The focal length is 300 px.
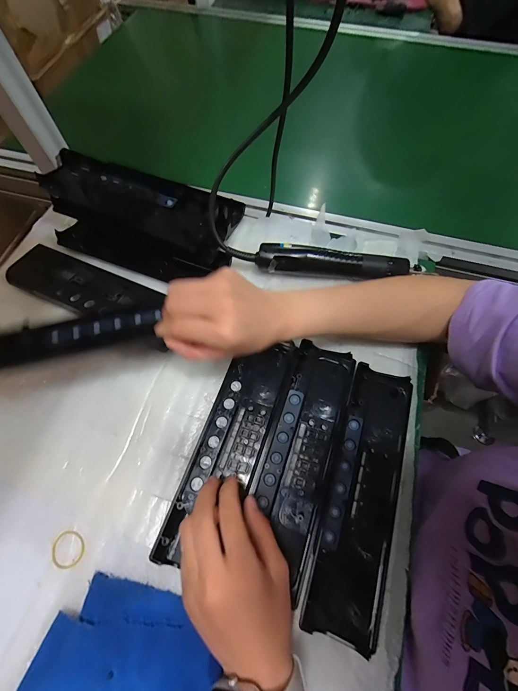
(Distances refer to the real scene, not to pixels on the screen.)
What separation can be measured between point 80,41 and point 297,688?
1648 millimetres

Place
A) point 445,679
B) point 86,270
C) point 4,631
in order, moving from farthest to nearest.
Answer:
point 86,270, point 4,631, point 445,679

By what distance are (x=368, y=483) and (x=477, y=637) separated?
12.3 cm

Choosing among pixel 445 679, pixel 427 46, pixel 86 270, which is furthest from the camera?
pixel 427 46

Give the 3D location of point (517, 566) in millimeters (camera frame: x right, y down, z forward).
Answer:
(171, 146, 199)

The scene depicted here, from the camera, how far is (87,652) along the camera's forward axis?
0.245 metres

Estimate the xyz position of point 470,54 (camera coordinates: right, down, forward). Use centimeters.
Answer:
(47.4, -65.4, 67.7)

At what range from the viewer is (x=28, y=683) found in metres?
0.240

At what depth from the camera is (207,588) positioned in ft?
0.682

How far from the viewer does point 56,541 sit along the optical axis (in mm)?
287

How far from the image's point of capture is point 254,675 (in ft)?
0.674

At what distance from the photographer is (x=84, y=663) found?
24.3 centimetres

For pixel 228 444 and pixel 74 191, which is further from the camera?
pixel 74 191

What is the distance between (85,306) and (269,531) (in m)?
0.322

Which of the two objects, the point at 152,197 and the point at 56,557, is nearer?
the point at 56,557

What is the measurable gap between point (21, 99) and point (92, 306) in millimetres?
264

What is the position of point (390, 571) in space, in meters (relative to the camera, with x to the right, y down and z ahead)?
(0.122, 0.209, 0.278)

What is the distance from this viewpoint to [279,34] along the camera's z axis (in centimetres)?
71.7

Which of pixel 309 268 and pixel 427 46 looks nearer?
pixel 309 268

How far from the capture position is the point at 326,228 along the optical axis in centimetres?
46.1

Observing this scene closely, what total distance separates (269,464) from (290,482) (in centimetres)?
2.7

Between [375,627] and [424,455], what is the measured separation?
0.767 ft

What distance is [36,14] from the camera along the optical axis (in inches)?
34.17
